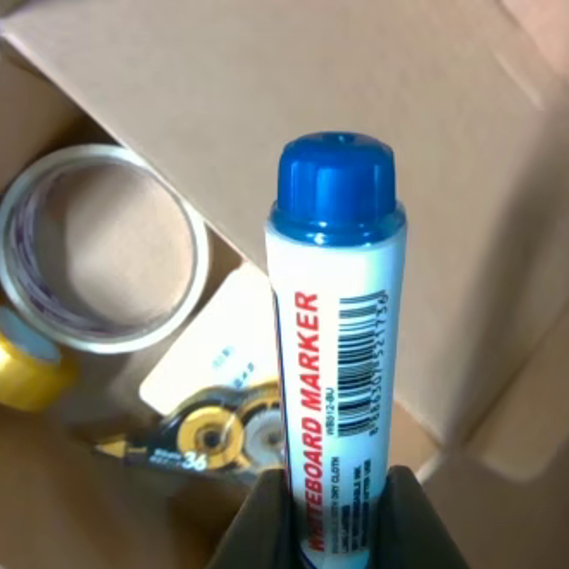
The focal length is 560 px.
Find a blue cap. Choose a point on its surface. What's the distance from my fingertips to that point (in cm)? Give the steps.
Where the fingertips would meet: pixel (329, 513), depth ~ 9.5 cm
Blue cap: pixel (338, 209), depth ~ 5.6 cm
Forward = object depth - fingertip depth = 5.6 - 9.5 = -3.9 cm
Right of the fingertips ~ 0.1 cm
Down from the fingertips ~ -4.5 cm
Distance = sqrt(forward**2 + right**2 + down**2) = sqrt((-3.9)**2 + 0.1**2 + (-4.5)**2) = 6.0 cm
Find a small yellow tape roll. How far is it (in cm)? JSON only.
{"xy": [4, 359], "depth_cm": 22.2}
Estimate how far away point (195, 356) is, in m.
0.26
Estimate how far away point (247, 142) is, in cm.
17.3
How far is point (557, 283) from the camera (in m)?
0.20
